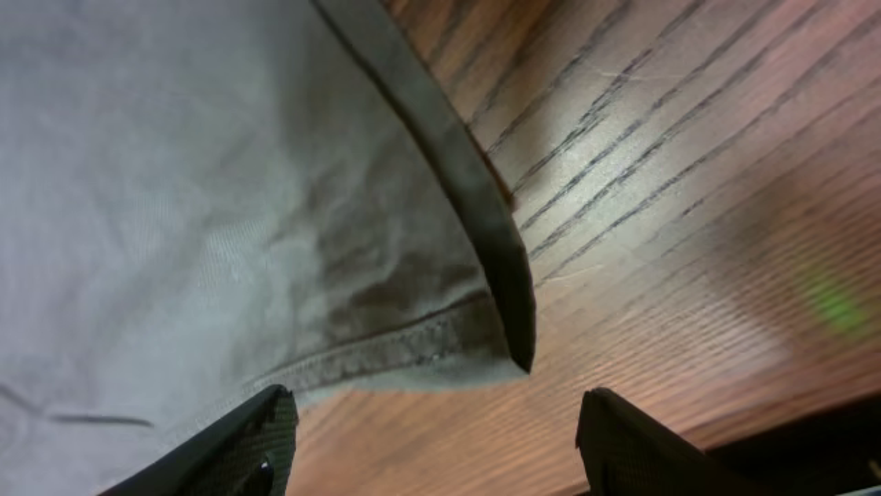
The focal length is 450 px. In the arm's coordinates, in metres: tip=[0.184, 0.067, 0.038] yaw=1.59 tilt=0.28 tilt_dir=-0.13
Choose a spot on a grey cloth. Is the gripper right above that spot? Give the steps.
Grey cloth: at (252, 243)
Spot straight below the gripper: (443, 265)
Offset right in the image ≈ -0.057 m
Offset up in the image ≈ 0.003 m
Image right, in the arm's axes = (cos(yaw), sin(yaw)) = (cos(1.59), sin(1.59)) = (-0.019, 1.000)
Image up, in the arm's axes = (-sin(yaw), cos(yaw)) = (-1.000, -0.019)
Move = offset right × image right + offset up × image up = -0.057 × (-0.019, 1.000) + 0.003 × (-1.000, -0.019) = (-0.002, -0.057) m
New position = tip + move = (0.184, 0.067) + (-0.002, -0.057) = (0.182, 0.010) m
Distance to move = √((-0.002)² + (-0.057)²) = 0.057 m
Lined up (within 0.02 m)? 0.057 ≥ 0.02, so no
